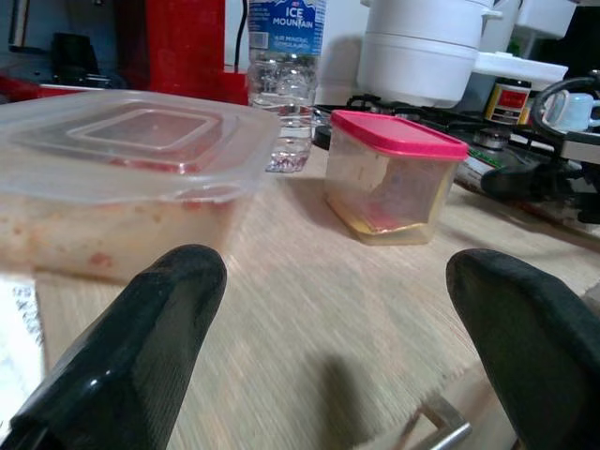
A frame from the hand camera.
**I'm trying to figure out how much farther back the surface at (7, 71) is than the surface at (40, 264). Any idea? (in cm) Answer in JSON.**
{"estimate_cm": 23.6}

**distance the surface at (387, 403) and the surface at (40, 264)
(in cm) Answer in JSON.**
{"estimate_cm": 14.4}

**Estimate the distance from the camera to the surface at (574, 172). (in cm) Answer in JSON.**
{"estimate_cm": 27.5}

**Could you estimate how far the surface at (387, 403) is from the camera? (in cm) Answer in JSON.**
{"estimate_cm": 13.1}

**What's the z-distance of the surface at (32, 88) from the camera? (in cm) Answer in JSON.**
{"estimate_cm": 34.0}

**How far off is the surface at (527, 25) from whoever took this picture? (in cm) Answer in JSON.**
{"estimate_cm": 80.4}

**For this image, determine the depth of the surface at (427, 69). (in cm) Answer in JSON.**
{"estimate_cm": 57.4}

